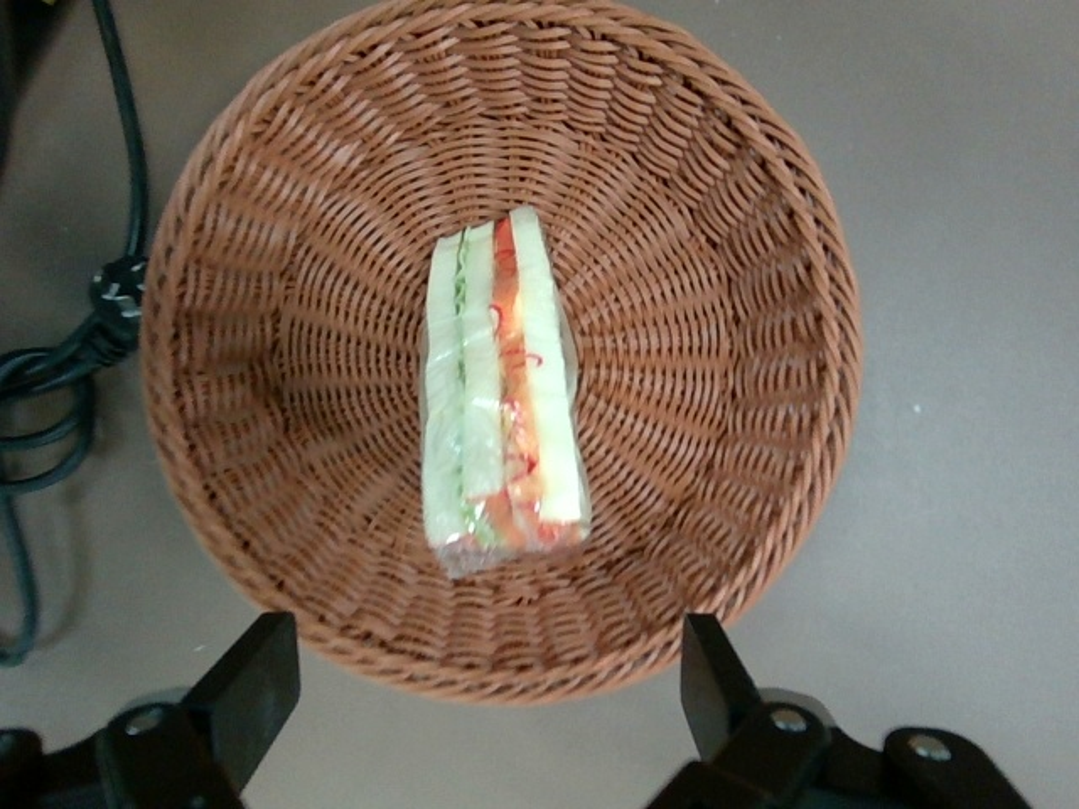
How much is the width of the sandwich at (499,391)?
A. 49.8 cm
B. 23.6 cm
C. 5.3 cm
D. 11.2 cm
C
